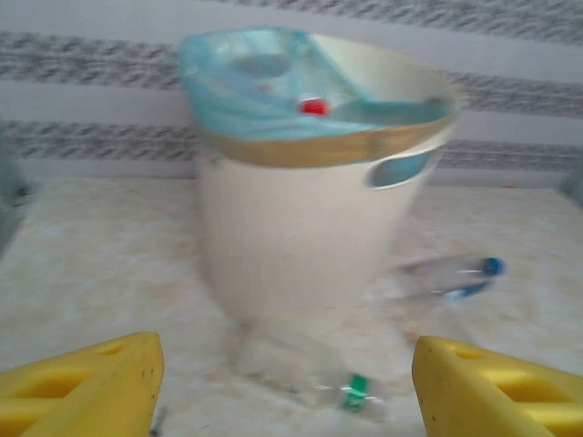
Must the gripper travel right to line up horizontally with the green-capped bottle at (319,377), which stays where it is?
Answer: Yes.
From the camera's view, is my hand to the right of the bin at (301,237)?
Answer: No.
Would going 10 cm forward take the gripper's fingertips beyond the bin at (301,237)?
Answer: No.
